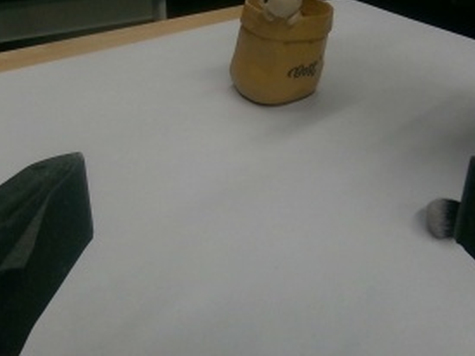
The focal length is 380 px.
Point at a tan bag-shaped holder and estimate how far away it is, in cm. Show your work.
Location: (277, 66)
Opposite edges: (239, 39), (322, 57)
Size in the image = √((322 - 239)² + (57 - 39)²) = 85 px
True size ≈ 7.2 cm
Distance from the camera = focal length · true size / size in the image = 380 · 7.2 / 85 = 32.2 cm
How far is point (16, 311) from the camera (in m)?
0.061
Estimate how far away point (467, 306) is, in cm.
18.9
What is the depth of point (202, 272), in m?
0.194
